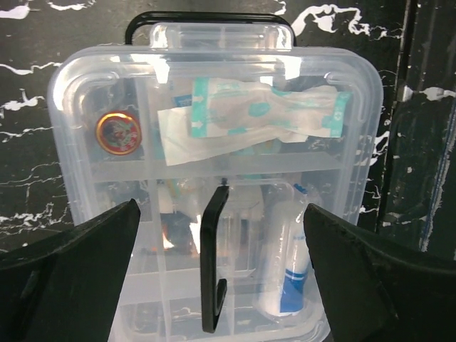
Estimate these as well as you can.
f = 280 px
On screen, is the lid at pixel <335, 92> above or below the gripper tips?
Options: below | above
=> above
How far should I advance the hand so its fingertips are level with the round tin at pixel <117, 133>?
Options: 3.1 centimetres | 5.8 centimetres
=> 3.1 centimetres
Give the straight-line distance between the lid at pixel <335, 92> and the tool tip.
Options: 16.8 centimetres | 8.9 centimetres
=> 8.9 centimetres
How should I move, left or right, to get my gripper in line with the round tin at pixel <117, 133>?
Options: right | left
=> left
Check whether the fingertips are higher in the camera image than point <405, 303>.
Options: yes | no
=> yes
